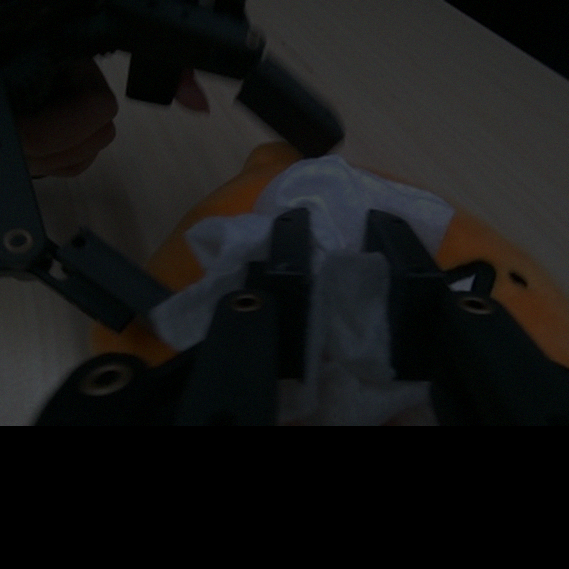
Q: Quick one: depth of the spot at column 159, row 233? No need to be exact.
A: 21 cm.
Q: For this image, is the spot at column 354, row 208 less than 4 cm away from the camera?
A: No.
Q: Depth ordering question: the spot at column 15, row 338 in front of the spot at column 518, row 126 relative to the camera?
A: Yes.
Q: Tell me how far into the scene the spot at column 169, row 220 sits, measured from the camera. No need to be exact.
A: 21 cm.
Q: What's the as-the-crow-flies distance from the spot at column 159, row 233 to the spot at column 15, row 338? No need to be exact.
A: 8 cm.
